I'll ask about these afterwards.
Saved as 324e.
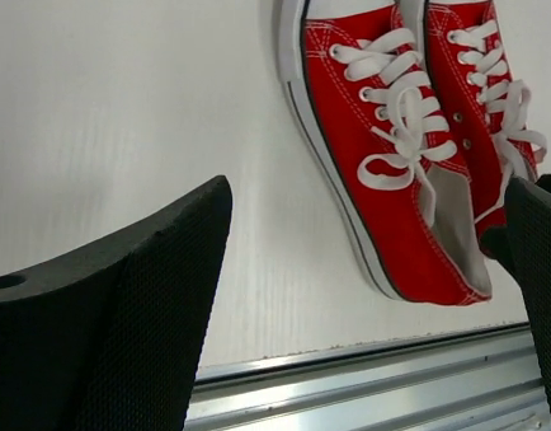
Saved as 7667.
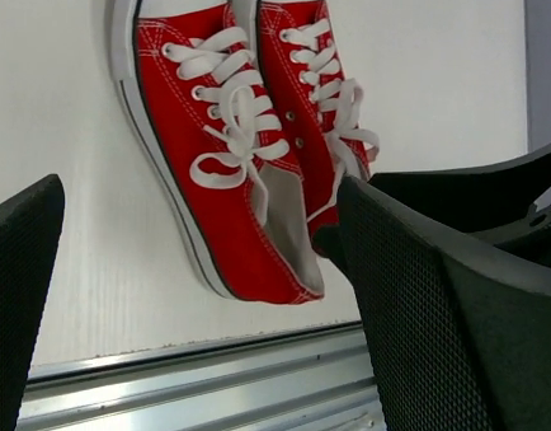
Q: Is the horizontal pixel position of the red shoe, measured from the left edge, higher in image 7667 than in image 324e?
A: No
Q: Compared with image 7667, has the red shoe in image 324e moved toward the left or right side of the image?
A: Right
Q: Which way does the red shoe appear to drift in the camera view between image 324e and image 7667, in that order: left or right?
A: Left
